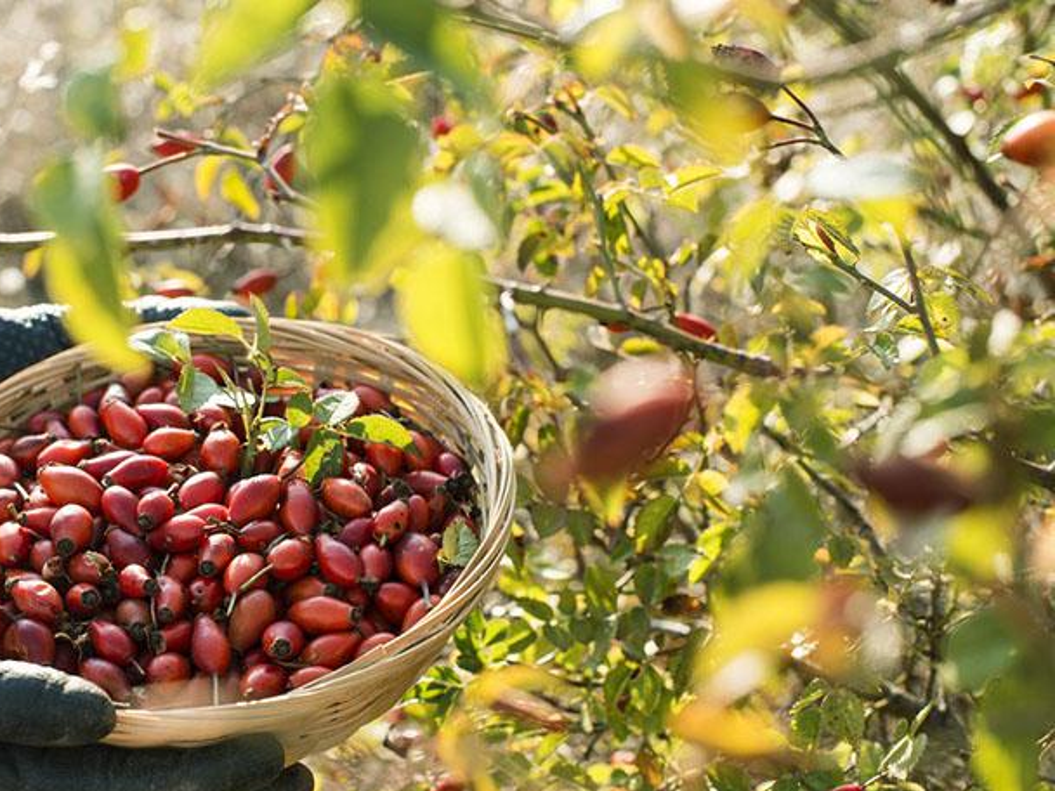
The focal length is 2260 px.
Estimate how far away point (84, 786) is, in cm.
75.2
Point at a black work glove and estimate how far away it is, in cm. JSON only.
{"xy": [2, 739], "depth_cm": 74.4}
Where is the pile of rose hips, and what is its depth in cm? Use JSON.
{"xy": [188, 542], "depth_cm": 82.2}
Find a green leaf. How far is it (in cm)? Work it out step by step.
Pixel: (85, 257)
Opposite edges: (61, 158), (113, 366)
Apparent size = √((113 - 61)² + (366 - 158)²) = 214 px
Real size ≈ 4.3 cm
Depth = focal length × real size / apparent size = 2260 × 4.3 / 214 = 45.4 cm
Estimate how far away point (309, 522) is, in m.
0.820
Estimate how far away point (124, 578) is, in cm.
82.0
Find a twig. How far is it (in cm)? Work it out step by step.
Pixel: (642, 326)
Opposite edges: (490, 281), (781, 372)
Apparent size = √((781 - 490)² + (372 - 281)²) = 305 px
Real size ≈ 11.0 cm
Depth = focal length × real size / apparent size = 2260 × 11.0 / 305 = 81.5 cm
